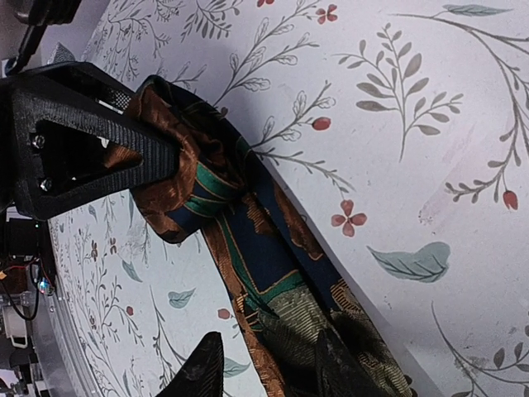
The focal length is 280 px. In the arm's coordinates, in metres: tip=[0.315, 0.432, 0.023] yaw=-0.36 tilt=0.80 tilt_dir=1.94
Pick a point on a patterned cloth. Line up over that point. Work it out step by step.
Patterned cloth: pixel (289, 294)
Going straight down, the gripper lands at: (281, 333)
Offset right in the image ≈ 0.003 m
Offset up in the image ≈ 0.016 m
Image right, in the arm's axes = (cos(yaw), sin(yaw)) = (cos(-0.36), sin(-0.36)) = (0.936, -0.352)
Image up, in the arm's axes = (-sin(yaw), cos(yaw)) = (0.352, 0.936)
Move = offset right * image right + offset up * image up = 0.003 * (0.936, -0.352) + 0.016 * (0.352, 0.936) = (0.008, 0.014) m
New position = tip + move = (0.315, 0.432) + (0.008, 0.014) = (0.323, 0.446) m
Length of the move = sqrt(0.008^2 + 0.014^2) = 0.016 m
Lined up already (within 0.02 m)? 0.016 < 0.02, so yes
